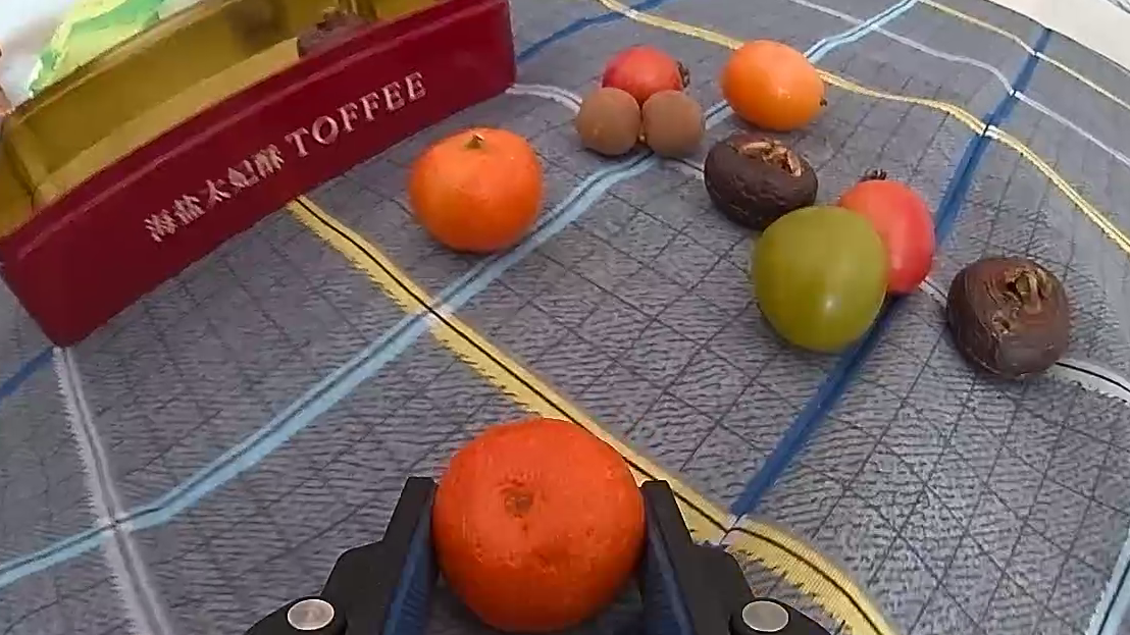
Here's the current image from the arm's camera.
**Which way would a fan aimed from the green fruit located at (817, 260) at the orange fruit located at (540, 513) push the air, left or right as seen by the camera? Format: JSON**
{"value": "left"}

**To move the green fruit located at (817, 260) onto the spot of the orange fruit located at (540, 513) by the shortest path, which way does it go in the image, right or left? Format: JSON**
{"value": "left"}

